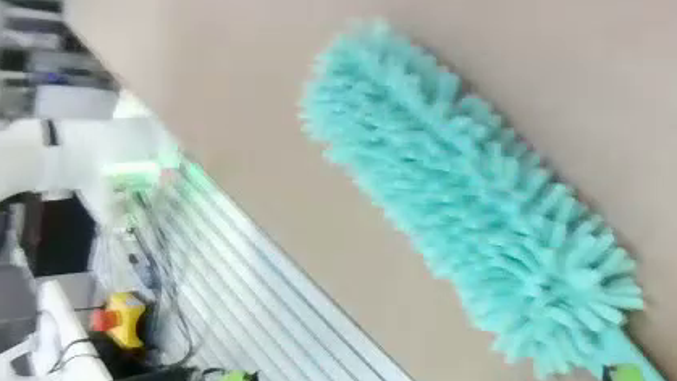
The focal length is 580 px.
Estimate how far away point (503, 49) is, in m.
0.382
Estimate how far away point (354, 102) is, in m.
0.396
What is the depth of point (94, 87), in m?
2.213
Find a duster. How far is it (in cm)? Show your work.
Position in the image: (466, 220)
Opposite edges: (473, 324), (598, 215)
Apparent size = sqrt((598 - 473)**2 + (324 - 215)**2) = 166 px
True size ~ 10.5 cm
Depth = focal length * true size / apparent size = 580 * 10.5 / 166 = 36.7 cm
